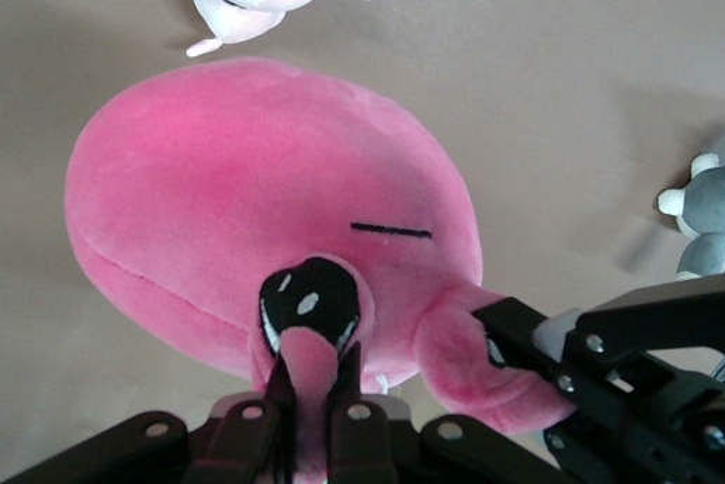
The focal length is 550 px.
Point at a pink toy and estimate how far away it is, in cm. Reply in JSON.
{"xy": [262, 208], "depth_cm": 19.1}
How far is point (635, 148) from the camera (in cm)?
75.8
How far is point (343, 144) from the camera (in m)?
0.20
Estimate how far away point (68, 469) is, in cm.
9.9
